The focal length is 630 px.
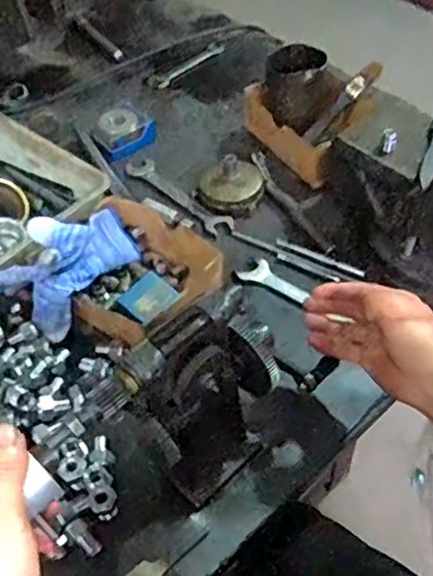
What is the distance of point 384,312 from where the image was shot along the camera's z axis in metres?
0.478

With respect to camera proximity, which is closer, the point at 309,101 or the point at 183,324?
the point at 183,324

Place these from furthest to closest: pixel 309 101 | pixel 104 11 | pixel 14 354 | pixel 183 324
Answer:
pixel 104 11
pixel 309 101
pixel 14 354
pixel 183 324

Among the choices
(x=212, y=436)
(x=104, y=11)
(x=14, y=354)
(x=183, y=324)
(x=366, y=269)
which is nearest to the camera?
(x=183, y=324)

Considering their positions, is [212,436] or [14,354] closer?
[212,436]

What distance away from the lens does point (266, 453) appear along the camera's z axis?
0.547 m

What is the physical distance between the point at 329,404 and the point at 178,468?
15.5 centimetres

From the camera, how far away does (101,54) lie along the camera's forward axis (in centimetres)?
101.4

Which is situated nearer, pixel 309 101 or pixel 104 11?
pixel 309 101

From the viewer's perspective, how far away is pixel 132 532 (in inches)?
19.76

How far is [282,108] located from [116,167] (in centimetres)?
21.9

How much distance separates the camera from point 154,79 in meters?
0.935

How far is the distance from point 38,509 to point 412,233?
46.8 centimetres

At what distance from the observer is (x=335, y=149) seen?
68.4cm

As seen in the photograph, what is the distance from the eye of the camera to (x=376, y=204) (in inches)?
26.72

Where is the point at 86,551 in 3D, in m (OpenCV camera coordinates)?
(-0.102, 0.208, 0.481)

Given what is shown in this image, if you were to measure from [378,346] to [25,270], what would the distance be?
34.4cm

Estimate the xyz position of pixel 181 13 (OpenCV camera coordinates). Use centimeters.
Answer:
(-5.8, -47.1, 113.3)

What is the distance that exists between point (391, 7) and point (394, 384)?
2.454 m

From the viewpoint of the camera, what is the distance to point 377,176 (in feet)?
2.181

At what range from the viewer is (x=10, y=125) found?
30.25 inches

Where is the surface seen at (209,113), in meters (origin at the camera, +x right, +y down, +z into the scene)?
(-0.008, -0.236, 0.881)

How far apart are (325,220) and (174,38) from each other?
1.787 ft
